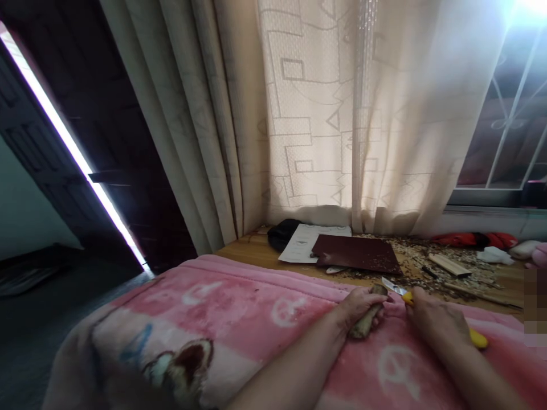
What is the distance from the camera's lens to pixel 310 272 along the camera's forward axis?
0.50 m

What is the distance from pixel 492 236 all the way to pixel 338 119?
71.5 centimetres

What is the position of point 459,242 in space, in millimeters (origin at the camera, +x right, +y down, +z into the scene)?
(617, 170, 472)

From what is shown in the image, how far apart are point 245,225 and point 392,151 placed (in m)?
0.68

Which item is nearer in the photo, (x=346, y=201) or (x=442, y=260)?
(x=442, y=260)

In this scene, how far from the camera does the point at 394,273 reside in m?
0.43

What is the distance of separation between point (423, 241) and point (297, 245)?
45.1 cm

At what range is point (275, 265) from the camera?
0.56 meters

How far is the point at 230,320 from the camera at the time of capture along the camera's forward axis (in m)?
0.38

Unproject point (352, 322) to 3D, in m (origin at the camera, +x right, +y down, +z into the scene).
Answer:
(0.132, 0.265, 0.281)

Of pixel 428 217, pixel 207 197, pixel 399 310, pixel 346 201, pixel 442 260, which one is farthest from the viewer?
pixel 207 197

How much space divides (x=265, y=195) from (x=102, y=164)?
103.7 centimetres

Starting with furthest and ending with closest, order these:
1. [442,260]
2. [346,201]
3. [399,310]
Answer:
[346,201]
[442,260]
[399,310]

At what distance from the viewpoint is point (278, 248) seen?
0.64 metres

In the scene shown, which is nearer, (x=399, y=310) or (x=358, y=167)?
(x=399, y=310)

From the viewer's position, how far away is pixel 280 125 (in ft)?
1.91

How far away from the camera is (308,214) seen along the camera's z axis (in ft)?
2.56

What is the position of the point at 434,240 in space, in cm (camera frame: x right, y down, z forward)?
(56.7, 17.2, 52.3)

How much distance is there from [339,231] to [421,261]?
0.32 metres

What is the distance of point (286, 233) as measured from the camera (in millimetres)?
716

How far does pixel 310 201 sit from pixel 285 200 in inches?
4.02

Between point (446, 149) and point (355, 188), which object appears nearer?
point (446, 149)

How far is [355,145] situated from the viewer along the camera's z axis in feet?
1.60
